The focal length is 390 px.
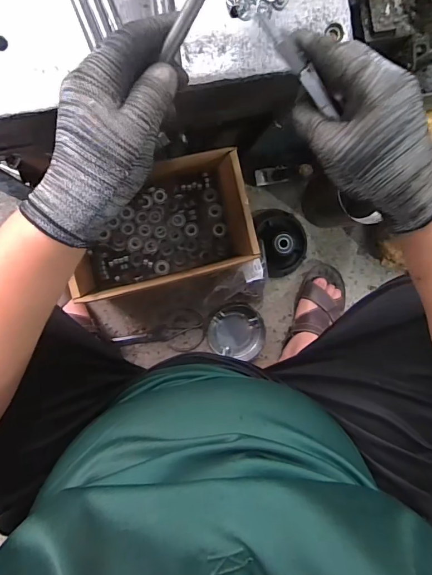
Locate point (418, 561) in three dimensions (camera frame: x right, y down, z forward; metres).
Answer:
(0.129, 0.175, 0.252)

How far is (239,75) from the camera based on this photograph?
395 millimetres

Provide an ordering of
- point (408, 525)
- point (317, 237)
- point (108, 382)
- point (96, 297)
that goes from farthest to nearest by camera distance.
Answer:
point (317, 237), point (96, 297), point (108, 382), point (408, 525)

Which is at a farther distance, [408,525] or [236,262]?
[236,262]

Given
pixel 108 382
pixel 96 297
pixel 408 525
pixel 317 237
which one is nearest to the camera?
pixel 408 525

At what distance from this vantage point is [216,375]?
451 millimetres

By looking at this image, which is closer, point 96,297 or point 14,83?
point 14,83

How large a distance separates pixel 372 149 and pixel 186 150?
22.57 inches

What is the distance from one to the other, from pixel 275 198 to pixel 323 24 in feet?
1.489

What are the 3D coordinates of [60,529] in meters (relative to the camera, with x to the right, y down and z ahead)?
(-0.102, 0.159, 0.259)

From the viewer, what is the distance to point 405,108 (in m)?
0.275

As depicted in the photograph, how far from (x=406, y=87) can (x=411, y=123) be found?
25 millimetres

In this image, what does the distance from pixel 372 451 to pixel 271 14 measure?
483mm

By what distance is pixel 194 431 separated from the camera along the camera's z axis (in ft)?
1.167

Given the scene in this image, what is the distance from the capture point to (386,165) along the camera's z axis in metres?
0.282

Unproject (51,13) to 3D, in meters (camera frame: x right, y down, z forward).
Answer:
(-0.151, -0.251, 0.362)

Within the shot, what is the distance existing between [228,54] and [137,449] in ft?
1.268

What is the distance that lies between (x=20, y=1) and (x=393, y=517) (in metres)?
0.534

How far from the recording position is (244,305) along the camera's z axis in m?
0.865

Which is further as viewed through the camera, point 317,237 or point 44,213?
point 317,237

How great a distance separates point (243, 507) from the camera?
0.971 ft

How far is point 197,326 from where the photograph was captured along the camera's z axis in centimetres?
86.6

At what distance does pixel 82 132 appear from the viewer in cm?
26.2
